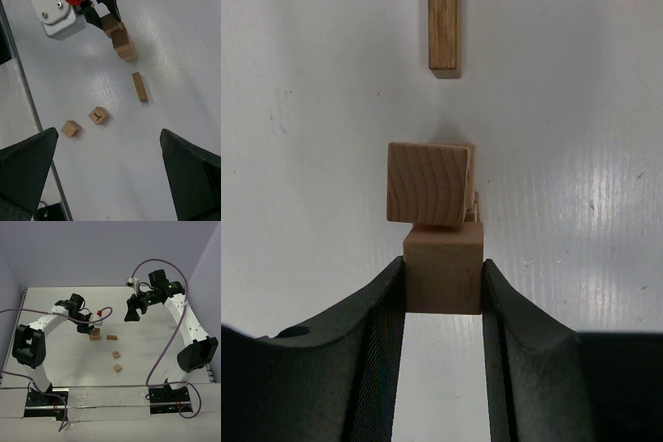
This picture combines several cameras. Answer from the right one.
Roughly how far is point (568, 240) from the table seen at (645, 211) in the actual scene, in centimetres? roughly 4.9 cm
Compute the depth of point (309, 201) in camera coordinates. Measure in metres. About 0.240 m from the camera.
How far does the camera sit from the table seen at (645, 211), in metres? Depth: 0.213 m.
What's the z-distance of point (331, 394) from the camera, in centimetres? Looks like 6.3 cm.
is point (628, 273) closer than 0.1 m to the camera no
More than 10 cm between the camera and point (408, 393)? yes
